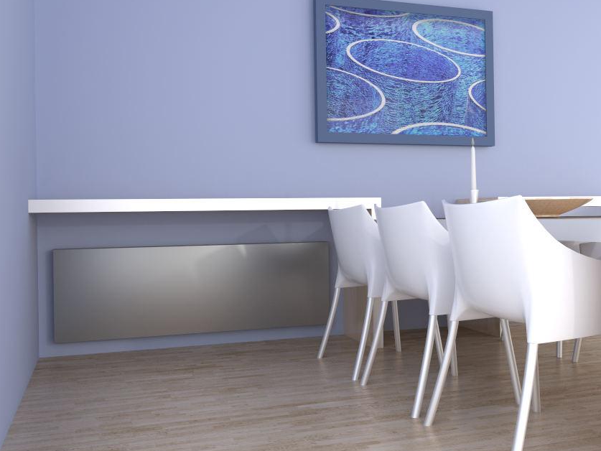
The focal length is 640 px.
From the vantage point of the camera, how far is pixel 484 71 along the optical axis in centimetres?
422

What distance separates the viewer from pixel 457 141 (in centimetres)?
415

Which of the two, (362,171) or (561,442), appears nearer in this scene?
(561,442)

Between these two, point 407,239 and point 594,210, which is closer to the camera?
point 407,239

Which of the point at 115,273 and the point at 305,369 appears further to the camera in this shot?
the point at 115,273

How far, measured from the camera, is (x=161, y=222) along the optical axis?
12.0 feet

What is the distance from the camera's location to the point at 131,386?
284cm

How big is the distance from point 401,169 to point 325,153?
20.7 inches

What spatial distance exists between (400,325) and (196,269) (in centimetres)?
138

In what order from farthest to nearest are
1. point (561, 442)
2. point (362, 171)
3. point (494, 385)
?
point (362, 171)
point (494, 385)
point (561, 442)

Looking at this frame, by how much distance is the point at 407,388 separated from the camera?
273 centimetres

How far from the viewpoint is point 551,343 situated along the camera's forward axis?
361 centimetres

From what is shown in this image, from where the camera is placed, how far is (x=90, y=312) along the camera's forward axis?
3.46 m

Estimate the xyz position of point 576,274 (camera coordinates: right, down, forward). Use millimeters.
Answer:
(815, 145, 1876)

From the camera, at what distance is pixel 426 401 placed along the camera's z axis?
8.30 feet

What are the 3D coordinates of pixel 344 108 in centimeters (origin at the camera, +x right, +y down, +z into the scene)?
(27, -72, 391)

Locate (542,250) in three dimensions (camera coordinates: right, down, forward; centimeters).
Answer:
(70, 7, 184)

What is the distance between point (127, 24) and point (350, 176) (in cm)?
159

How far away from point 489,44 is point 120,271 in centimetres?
277

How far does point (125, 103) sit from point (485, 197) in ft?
7.27

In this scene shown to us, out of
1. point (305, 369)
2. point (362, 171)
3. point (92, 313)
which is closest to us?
point (305, 369)

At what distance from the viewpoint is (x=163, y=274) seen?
11.7 ft

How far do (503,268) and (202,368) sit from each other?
1.76m
